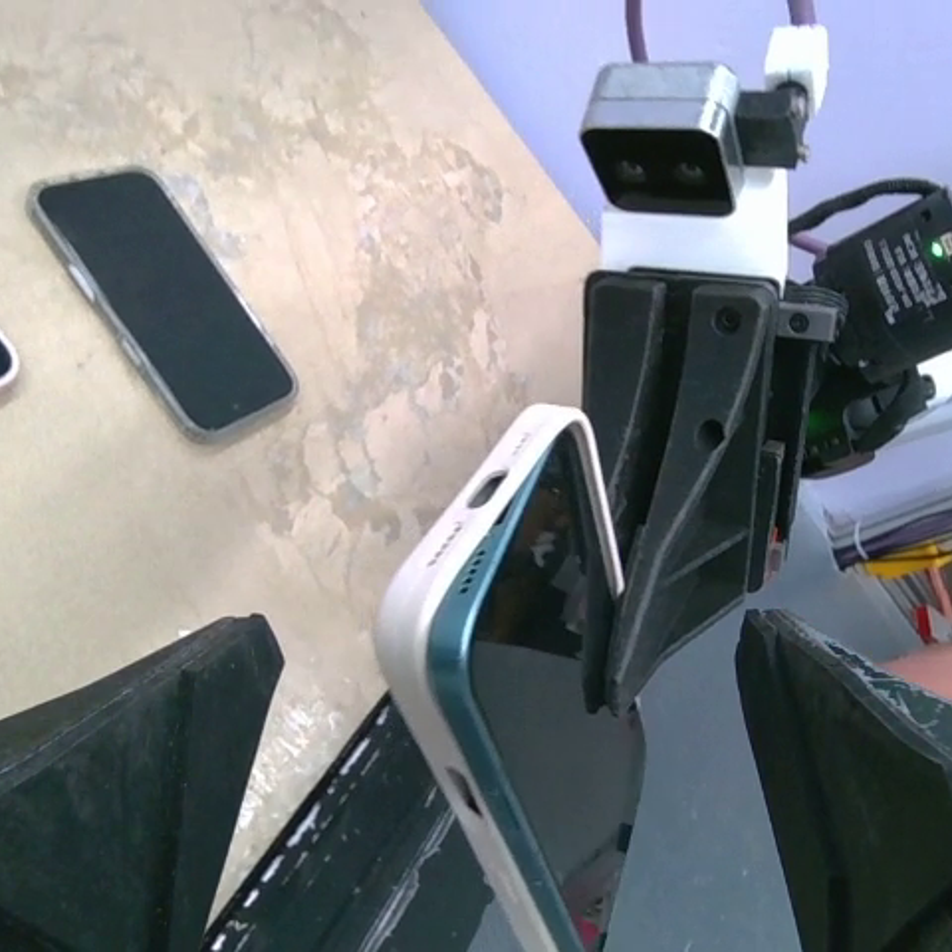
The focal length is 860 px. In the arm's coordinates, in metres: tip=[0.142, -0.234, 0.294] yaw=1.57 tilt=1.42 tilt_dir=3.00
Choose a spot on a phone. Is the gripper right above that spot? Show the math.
Phone: pixel (151, 278)
Going straight down, the gripper lands at: (490, 635)
Gap right in the picture ~ -0.027 m
Gap up in the picture ~ 0.261 m
Picture right, in the arm's axes = (cos(yaw), sin(yaw)) = (cos(1.57), sin(1.57)) = (0.001, 1.000)
Picture up, in the arm's axes = (-sin(yaw), cos(yaw)) = (-1.000, 0.001)
Move = gap right * picture right + gap up * picture up = -0.027 * (0.001, 1.000) + 0.261 * (-1.000, 0.001) = (-0.261, -0.027) m
Target = tip + move = (0.142, -0.234) + (-0.261, -0.027) = (-0.119, -0.261) m
Length of the move = sqrt((-0.261)**2 + (-0.027)**2) = 0.262 m
Lined up (within 0.02 m)? 0.262 >= 0.02, so no
